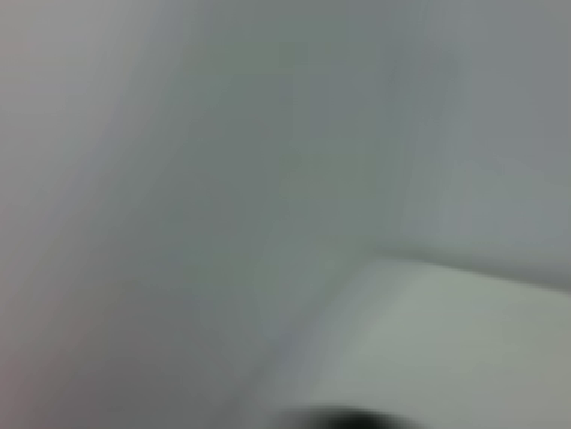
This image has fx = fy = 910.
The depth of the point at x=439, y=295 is 838 mm.
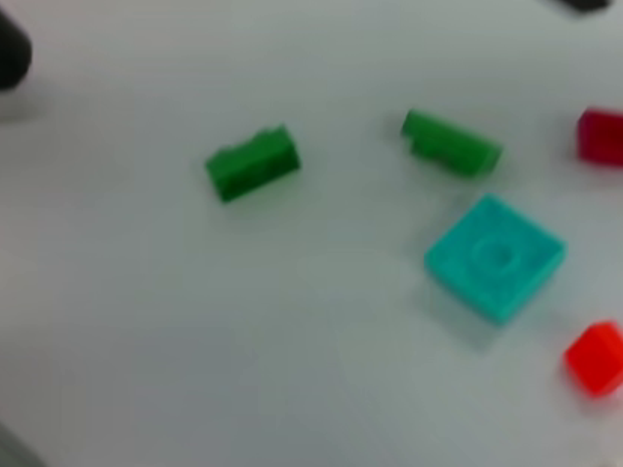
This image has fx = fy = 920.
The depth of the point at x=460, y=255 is 290 mm.
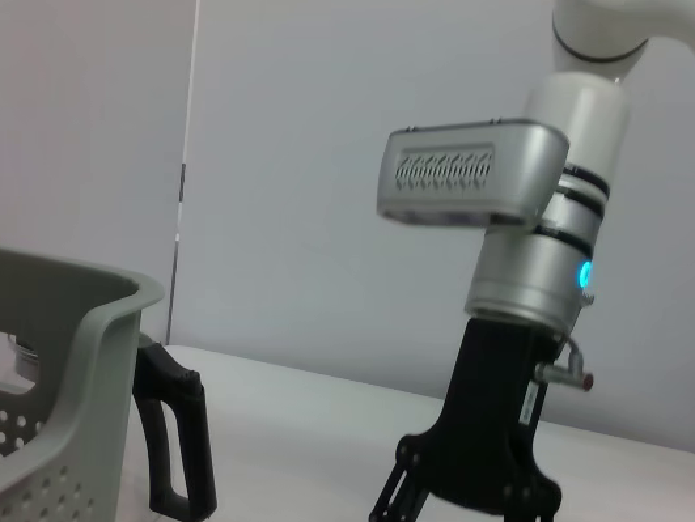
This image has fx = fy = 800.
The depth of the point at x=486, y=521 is 582 mm.
